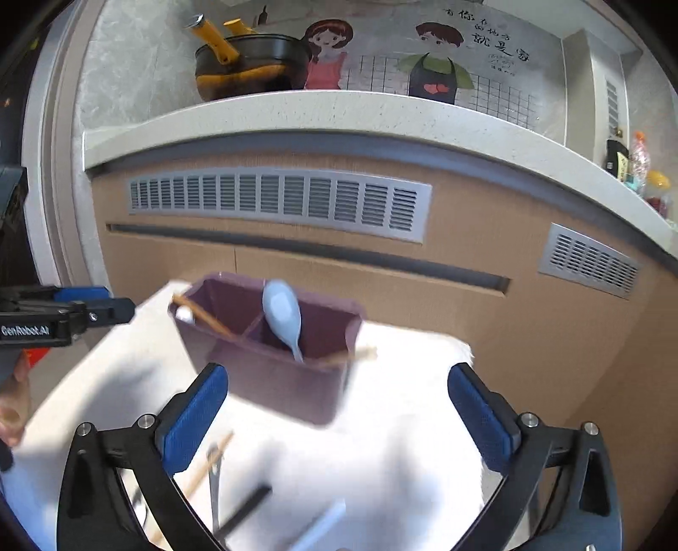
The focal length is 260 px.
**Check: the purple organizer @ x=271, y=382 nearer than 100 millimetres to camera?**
Nope.

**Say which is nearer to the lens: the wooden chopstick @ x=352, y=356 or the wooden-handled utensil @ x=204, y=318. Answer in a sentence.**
Between the wooden chopstick @ x=352, y=356 and the wooden-handled utensil @ x=204, y=318, the one that comes first in depth is the wooden chopstick.

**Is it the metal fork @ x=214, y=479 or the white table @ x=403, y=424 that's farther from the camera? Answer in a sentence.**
Out of the metal fork @ x=214, y=479 and the white table @ x=403, y=424, the one further from the camera is the white table.

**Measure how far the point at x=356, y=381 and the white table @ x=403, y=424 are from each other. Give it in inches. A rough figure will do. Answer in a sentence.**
The Euclidean distance from the point at x=356, y=381 to the white table @ x=403, y=424 measures 3 inches.

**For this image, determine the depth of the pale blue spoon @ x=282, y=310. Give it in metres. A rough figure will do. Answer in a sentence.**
The estimated depth of the pale blue spoon @ x=282, y=310 from the camera is 0.24 metres.

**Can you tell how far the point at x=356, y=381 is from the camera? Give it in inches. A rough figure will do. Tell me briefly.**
The point at x=356, y=381 sits 12 inches from the camera.

